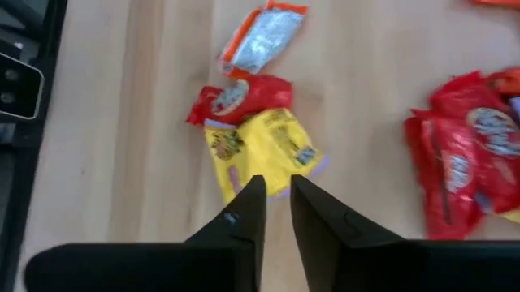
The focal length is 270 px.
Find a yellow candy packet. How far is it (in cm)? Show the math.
Pixel: (266, 148)
Edge pixels: (215, 163), (312, 146)
Size in the image = sqrt((312 - 215)^2 + (163 - 146)^2) = 98 px
True size: about 6.8 cm
Distance from the camera = focal length * true size / size in the image = 270 * 6.8 / 98 = 18.7 cm
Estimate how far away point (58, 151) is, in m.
0.21
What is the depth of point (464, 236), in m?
0.16
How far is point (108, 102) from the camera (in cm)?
21.7
